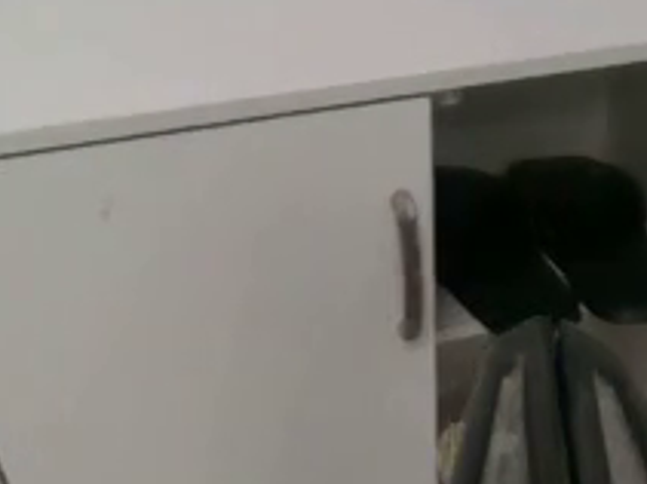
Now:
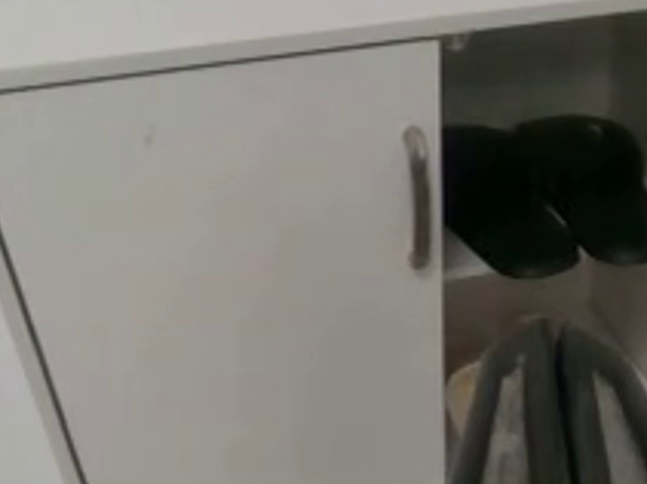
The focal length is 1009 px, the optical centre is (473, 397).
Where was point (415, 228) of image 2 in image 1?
[405, 295]
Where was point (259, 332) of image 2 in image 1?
[234, 412]
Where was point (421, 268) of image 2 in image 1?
[412, 337]
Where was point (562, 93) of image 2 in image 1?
[558, 129]
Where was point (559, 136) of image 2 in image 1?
[556, 178]
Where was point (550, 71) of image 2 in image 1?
[545, 107]
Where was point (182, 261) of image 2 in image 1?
[147, 341]
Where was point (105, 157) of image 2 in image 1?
[57, 233]
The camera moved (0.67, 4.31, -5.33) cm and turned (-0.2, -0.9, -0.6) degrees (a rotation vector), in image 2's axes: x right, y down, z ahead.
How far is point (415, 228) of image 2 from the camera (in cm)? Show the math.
Match in image 1: (405, 295)
Lens distortion: small
With the camera's turn undone = (405, 295) rotated by (0.2, 0.9, 0.6) degrees = (422, 291)
Parallax in y = 291 - 228 = 63 px
Pixels from centre = 291 - 397 = -106 px
Depth = (focal length × move down - pixels from centre × move ahead) / parallax = (1009 × 4.31 - (-106) × (-5.33)) / 63 = (4348.79 - 564.98) / 63 = 3783.81 / 63 = 60.1 cm
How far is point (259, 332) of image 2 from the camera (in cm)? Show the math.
Match in image 1: (234, 412)
Lens distortion: small
With the camera's turn undone = (234, 412) rotated by (0.2, 0.9, 0.6) degrees = (251, 406)
Parallax in y = 406 - 332 = 74 px
Pixels from centre = 406 - 397 = 9 px
Depth = (focal length × move down - pixels from centre × move ahead) / parallax = (1009 × 4.31 - 9 × (-5.33)) / 74 = (4348.79 - (-47.97)) / 74 = 4396.76 / 74 = 59.4 cm
